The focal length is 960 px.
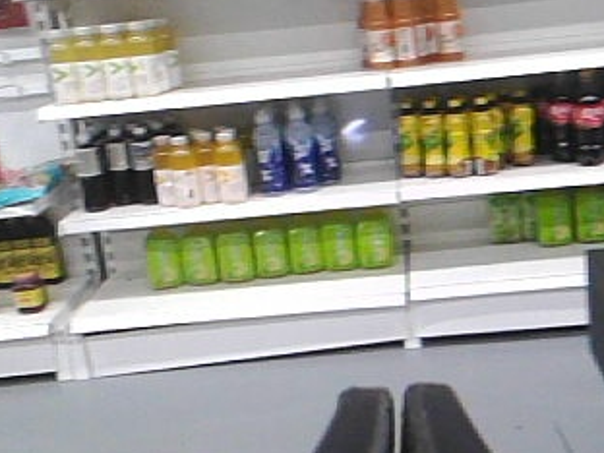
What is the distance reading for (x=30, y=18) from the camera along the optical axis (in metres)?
2.663

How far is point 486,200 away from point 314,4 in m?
0.725

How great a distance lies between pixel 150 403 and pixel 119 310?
32.1 cm

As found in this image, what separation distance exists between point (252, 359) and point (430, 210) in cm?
66.0

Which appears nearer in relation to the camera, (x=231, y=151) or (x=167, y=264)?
(x=231, y=151)

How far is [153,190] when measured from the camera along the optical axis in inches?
101.58

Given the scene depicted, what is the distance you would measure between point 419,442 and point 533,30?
2.595 metres

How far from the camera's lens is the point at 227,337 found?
8.188 ft

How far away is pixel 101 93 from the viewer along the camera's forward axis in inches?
95.38

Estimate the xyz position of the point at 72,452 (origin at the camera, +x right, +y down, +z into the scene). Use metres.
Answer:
(-0.501, 0.497, 2.176)

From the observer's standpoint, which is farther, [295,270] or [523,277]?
[295,270]

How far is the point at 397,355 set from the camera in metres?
2.431

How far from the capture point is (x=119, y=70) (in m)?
2.399

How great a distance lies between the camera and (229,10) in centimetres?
261.4

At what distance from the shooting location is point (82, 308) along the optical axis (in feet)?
8.611

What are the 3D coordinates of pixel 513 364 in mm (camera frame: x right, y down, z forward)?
(511, 337, 2283)

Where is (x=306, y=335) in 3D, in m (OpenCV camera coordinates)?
(0.012, 0.283, 2.474)

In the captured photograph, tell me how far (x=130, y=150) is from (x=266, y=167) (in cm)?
36.2

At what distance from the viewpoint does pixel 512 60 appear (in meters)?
2.387

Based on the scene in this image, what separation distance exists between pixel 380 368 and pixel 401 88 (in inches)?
30.26
